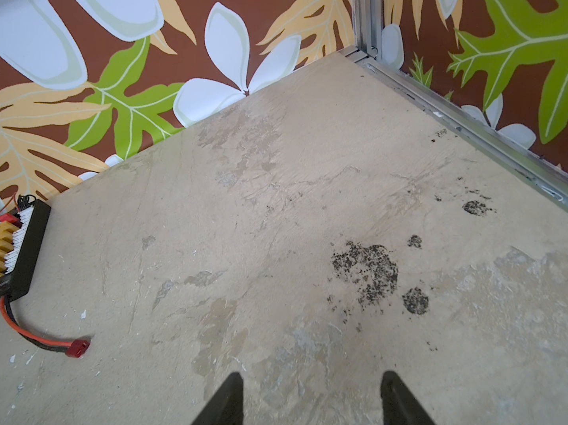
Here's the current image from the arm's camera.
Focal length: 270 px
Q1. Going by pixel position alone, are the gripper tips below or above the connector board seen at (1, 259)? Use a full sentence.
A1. In the image, the gripper tips are below the connector board seen at (1, 259).

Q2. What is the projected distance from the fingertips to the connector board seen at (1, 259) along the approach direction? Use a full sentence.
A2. For the fingertips to be even with the connector board seen at (1, 259), the arm must advance 0.206 m.

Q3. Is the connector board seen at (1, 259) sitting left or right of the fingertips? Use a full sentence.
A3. Relative to my fingers, the connector board seen at (1, 259) is on my left.

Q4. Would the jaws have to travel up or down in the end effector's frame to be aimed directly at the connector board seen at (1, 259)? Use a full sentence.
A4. For pointing at the connector board seen at (1, 259), the required vertical shift in the end effector's frame is down.

